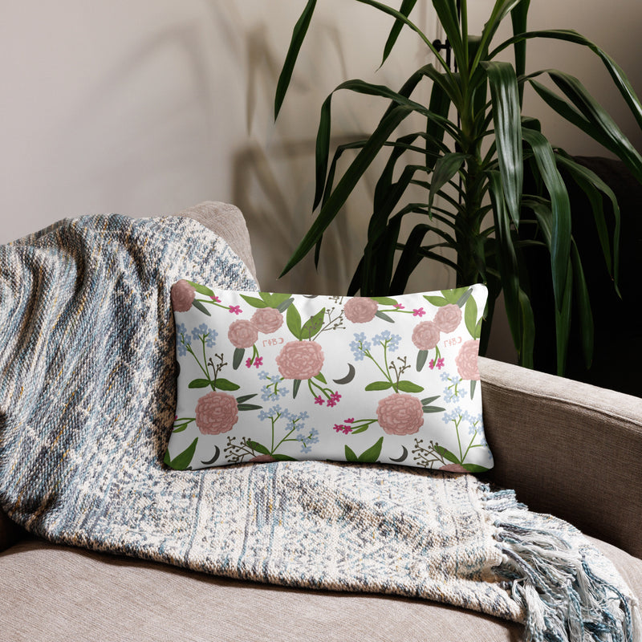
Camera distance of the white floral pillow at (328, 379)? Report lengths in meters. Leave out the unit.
1.621
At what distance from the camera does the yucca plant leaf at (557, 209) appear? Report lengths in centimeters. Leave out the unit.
178.9
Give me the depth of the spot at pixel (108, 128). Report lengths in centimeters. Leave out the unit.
202.7
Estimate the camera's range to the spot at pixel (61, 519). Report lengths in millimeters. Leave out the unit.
1471
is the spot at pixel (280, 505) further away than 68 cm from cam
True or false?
true
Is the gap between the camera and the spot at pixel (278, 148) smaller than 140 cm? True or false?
false
